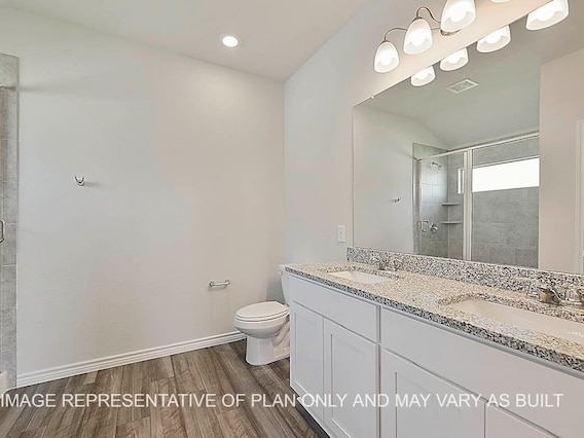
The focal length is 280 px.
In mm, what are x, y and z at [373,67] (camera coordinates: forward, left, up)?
(1901, -545, 1019)

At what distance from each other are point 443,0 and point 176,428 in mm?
2720

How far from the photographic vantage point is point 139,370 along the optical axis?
2138mm

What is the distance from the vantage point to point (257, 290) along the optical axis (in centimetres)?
284

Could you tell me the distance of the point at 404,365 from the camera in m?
1.05

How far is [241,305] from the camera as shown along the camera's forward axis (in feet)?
8.99

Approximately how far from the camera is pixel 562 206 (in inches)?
45.7

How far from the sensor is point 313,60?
250cm

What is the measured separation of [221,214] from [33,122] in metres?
1.52

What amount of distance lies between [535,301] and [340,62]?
1.96 m

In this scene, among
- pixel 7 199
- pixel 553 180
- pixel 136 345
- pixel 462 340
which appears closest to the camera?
pixel 462 340

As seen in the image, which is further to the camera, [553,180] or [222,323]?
[222,323]

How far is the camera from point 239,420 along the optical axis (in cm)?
163

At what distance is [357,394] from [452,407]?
46cm

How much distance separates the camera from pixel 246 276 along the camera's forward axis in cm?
278

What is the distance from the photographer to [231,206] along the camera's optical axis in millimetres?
2711

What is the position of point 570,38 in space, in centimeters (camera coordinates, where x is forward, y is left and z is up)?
(114, -109, 71)

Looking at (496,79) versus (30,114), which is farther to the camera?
(30,114)

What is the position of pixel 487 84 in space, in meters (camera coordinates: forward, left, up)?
(1.42, -0.96, 0.66)

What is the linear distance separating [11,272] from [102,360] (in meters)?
0.91

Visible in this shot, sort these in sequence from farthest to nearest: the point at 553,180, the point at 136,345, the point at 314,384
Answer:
the point at 136,345 → the point at 314,384 → the point at 553,180

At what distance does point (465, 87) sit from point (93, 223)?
8.65 ft

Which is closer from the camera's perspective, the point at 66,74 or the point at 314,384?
the point at 314,384
